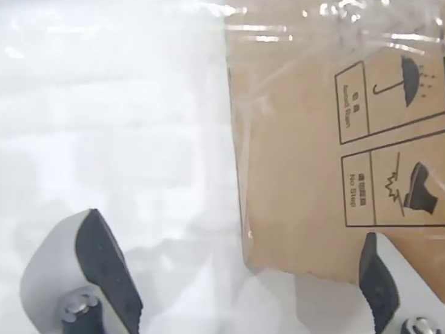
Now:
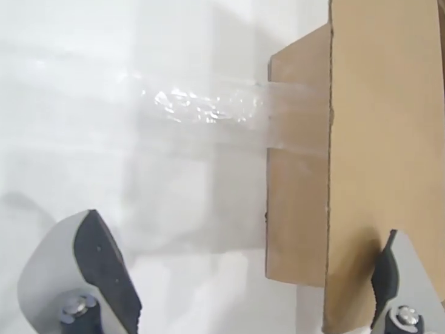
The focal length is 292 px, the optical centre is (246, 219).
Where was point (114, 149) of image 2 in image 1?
[23, 161]
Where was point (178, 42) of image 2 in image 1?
out of view
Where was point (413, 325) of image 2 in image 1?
on the gripper
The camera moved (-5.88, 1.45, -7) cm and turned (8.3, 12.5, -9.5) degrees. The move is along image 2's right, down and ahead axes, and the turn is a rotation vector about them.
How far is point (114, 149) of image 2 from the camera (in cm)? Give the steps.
Same point in image 1: (23, 161)
Lens distortion: too large to triangulate
Estimated depth ≈ 20.2 cm
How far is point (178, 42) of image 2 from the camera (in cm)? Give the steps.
Same point in image 1: out of view, so can't triangulate
Estimated depth ≈ 23.8 cm
